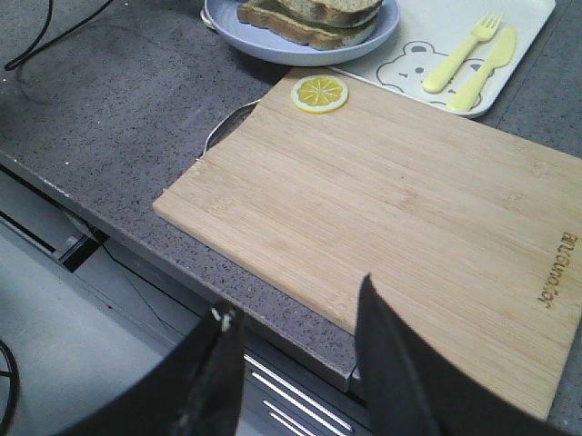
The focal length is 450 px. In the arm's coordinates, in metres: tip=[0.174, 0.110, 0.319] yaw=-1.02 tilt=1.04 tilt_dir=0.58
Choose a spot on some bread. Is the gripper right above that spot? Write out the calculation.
Bread: at (324, 40)
Spot straight below the gripper: below the image
Offset right in the image ≈ 0.028 m
Offset up in the image ≈ 0.398 m
Image right, in the arm's axes = (cos(yaw), sin(yaw)) = (cos(-1.02), sin(-1.02)) = (0.523, -0.852)
Image up, in the arm's axes = (-sin(yaw), cos(yaw)) = (0.852, 0.523)
Move = offset right × image right + offset up × image up = 0.028 × (0.523, -0.852) + 0.398 × (0.852, 0.523) = (0.354, 0.184) m
New position = tip + move = (0.174, 0.110) + (0.354, 0.184) = (0.528, 0.294) m
Distance to move = √(0.354² + 0.184²) = 0.399 m
Lined up (within 0.02 m)? 0.399 ≥ 0.02, so no
